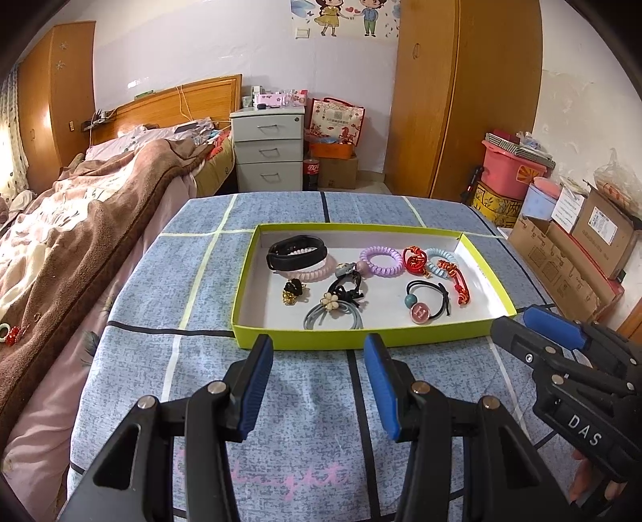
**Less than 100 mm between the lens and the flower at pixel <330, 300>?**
No

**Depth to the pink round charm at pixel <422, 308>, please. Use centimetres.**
I'd estimate 22.3 cm.

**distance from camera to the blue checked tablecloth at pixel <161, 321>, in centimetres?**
20.8 cm, roughly.

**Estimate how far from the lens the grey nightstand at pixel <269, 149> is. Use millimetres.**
I'd say 1189 mm.

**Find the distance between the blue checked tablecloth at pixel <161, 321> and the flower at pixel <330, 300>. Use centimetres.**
I get 17.0 cm.

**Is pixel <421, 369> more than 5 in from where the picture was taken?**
Yes

